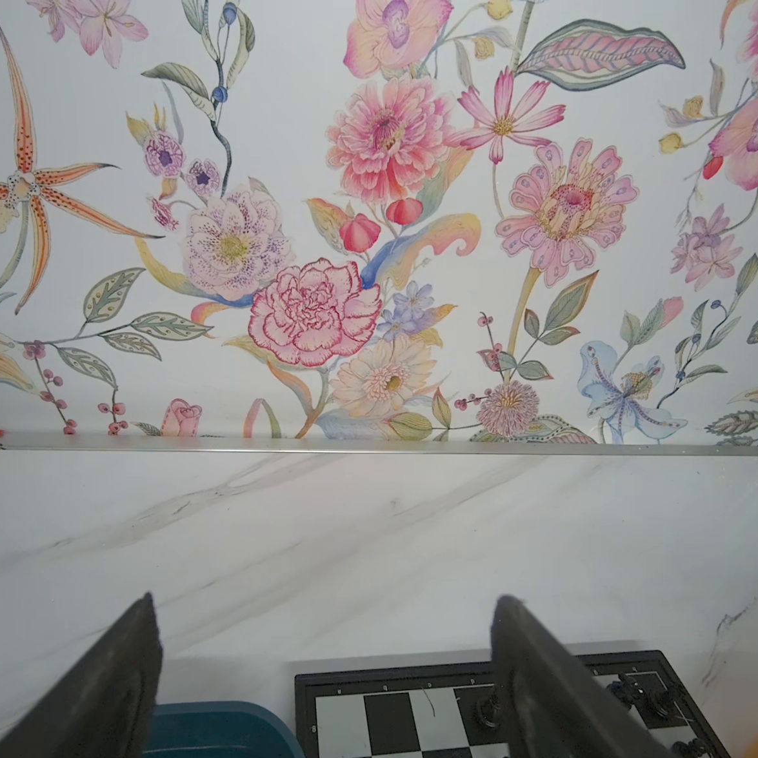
To grasp the teal bin at [206, 737], the jaws have to slide left.
Viewed through the wrist-mounted camera, the teal bin at [206, 737] is displaced vertically from the gripper's boresight by 9 inches down.
The approach-axis offset between the TCP and the teal bin at [206, 737] is 4 inches.
